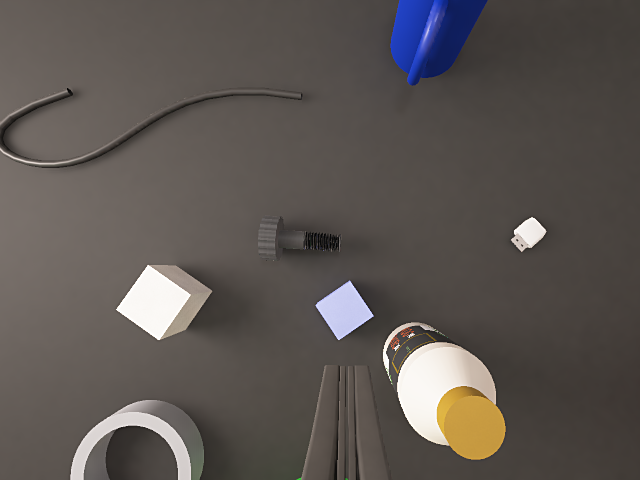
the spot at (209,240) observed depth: 30.4 cm
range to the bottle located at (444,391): 17.1 cm
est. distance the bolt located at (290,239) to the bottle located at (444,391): 15.9 cm
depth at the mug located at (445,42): 25.3 cm
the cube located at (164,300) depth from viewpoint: 25.9 cm
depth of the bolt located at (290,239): 27.1 cm
